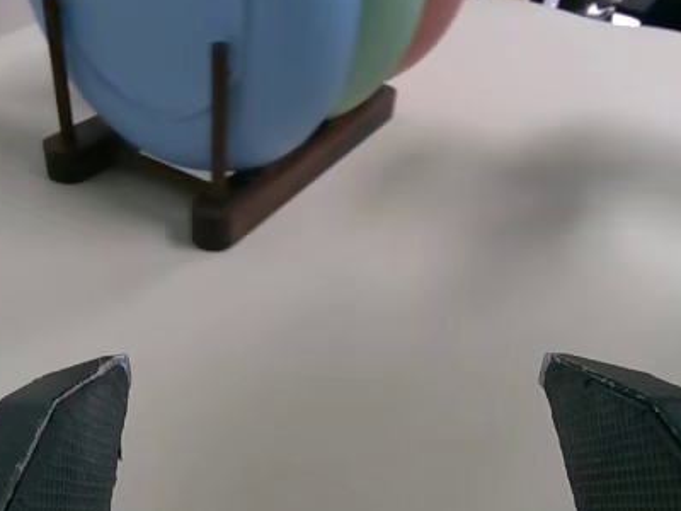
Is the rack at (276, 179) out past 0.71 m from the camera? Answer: nope
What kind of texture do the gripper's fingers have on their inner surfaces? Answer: A fine ridged, grid-like texture
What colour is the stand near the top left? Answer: Dark brown
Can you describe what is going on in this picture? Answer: A robot gripper's two dark fingers reach in from the bottom corners over a plain, pale surface. Near the top left, a dark stand with upright posts holds a row of rounded pastel items in blue, green and pinkish red. Soft shadows fall across the otherwise mostly empty surface.
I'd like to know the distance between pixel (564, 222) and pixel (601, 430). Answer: 0.280 m
